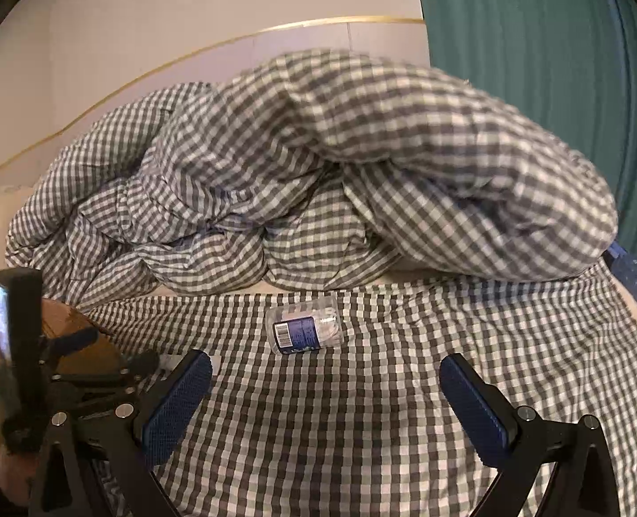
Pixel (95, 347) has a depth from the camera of 26.0 centimeters.
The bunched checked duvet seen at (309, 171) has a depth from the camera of 36.5 centimeters.
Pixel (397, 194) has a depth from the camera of 28.0 centimeters.
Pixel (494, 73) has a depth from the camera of 89.0 centimeters.
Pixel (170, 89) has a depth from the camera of 41.0 centimeters.
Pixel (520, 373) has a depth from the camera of 23.6 centimeters.
